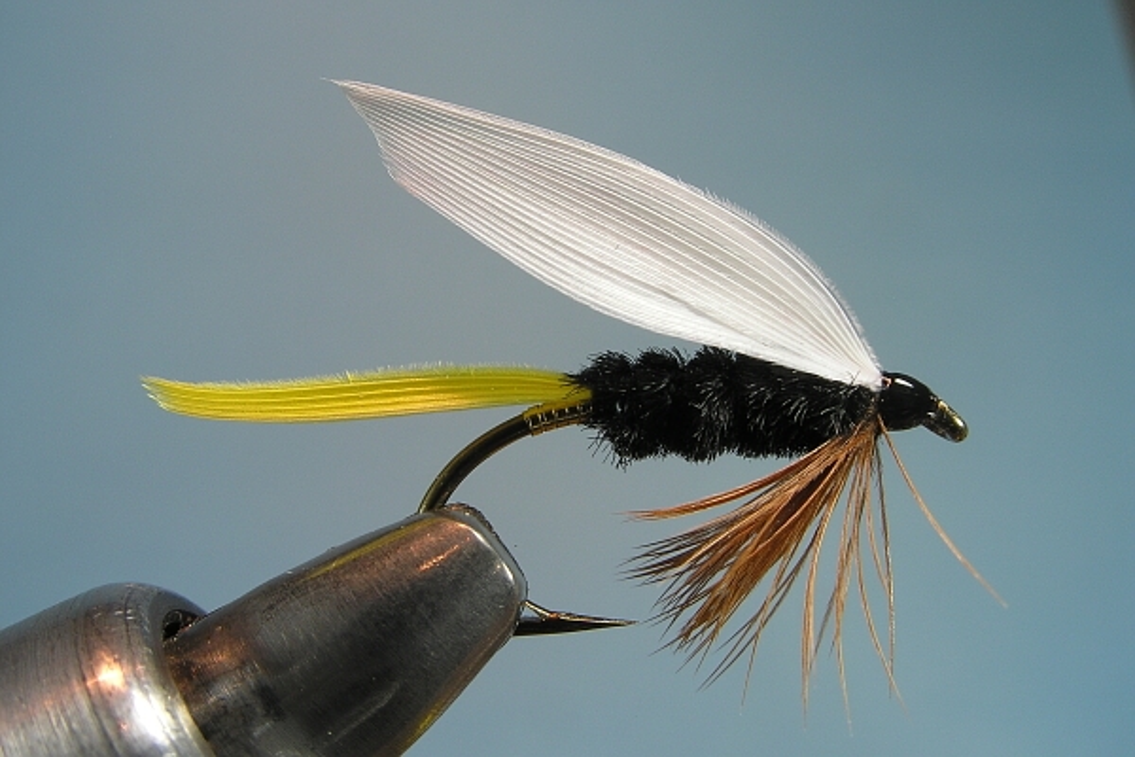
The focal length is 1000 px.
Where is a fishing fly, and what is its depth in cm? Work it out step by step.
Pixel: (649, 394)
Edges: (343, 88), (978, 576)
Apparent size = √((978 − 343)² + (576 − 88)²) = 801 px
Actual size ≈ 3.3 cm
Depth = focal length × actual size ÷ apparent size = 1000 × 3.3 ÷ 801 = 4.1 cm
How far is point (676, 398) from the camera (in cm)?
4.0
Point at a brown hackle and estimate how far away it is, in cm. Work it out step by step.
Pixel: (776, 555)
Edges: (663, 619), (882, 487)
Apparent size = √((882 − 663)² + (619 − 487)²) = 256 px
Actual size ≈ 1.0 cm
Depth = focal length × actual size ÷ apparent size = 1000 × 1.0 ÷ 256 = 3.9 cm
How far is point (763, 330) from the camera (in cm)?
4.1
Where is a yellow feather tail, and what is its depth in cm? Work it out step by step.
Pixel: (366, 392)
Edges: (157, 400), (589, 392)
Apparent size = √((589 − 157)² + (400 − 392)²) = 432 px
Actual size ≈ 1.8 cm
Depth = focal length × actual size ÷ apparent size = 1000 × 1.8 ÷ 432 = 4.2 cm
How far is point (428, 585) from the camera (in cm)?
3.2
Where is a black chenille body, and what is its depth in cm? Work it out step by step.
Pixel: (714, 404)
Edges: (570, 377), (869, 411)
Apparent size = √((869 − 570)² + (411 − 377)²) = 301 px
Actual size ≈ 1.2 cm
Depth = focal length × actual size ÷ apparent size = 1000 × 1.2 ÷ 301 = 4.0 cm
